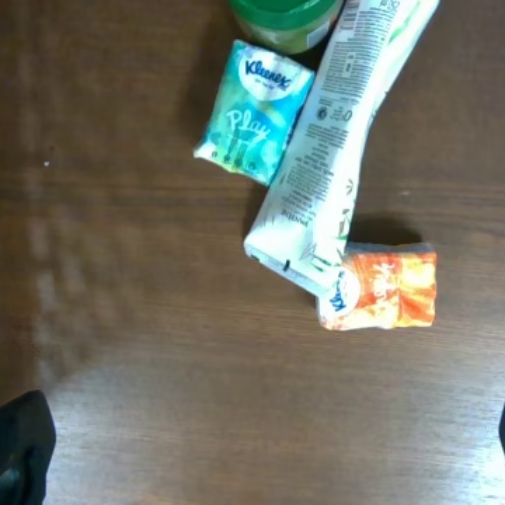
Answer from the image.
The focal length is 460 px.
Input: Taking error as where the robot ended minus where it should be, in image x increasing rightward: if it should be at the orange packet @ (380,296) but ended at the green-lidded jar, is the error positive or negative?
Output: negative
Input: Which way do you tap the orange packet @ (380,296), left or right in this view, to open the gap between it and the white tube?
Output: right
